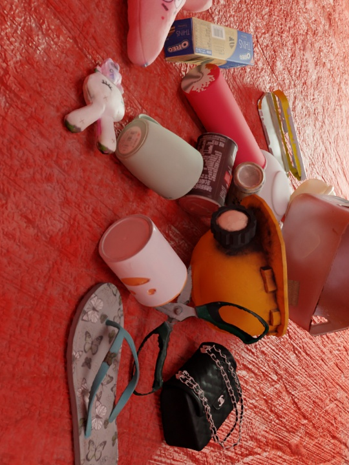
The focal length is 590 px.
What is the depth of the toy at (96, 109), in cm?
74.4
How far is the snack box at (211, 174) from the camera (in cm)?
95.6
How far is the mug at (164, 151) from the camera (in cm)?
82.3
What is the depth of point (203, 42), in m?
0.937
